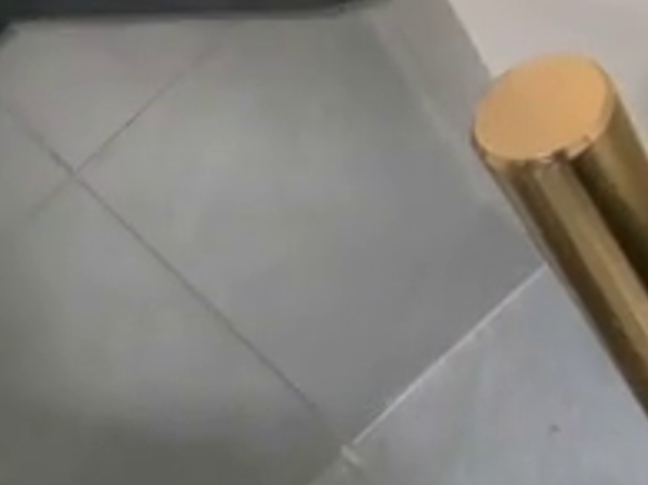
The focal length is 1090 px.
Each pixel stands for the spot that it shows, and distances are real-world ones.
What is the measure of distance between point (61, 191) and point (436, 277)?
0.335 metres

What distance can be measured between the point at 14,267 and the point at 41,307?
41mm

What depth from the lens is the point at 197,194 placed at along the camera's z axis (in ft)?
2.279

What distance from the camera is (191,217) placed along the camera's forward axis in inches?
27.84

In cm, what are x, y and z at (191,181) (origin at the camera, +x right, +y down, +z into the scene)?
(-8.6, -4.0, 68.5)

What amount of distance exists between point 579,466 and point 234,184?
34.7cm

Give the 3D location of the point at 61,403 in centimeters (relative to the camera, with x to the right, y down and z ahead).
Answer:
(-18.7, 11.4, 75.6)

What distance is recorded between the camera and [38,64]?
1.923 feet

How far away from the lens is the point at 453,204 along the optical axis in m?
0.820

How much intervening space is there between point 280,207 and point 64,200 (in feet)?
0.508

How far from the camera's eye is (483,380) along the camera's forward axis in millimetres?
911

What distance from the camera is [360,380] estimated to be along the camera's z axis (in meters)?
0.897

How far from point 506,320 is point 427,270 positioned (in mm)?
108

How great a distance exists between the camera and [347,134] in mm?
710

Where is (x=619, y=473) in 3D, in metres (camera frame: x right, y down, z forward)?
(0.209, 0.165, 0.825)

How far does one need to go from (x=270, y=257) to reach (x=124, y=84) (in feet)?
0.663

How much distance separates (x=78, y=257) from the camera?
26.84 inches

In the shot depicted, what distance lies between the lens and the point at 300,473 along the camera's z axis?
0.933 m
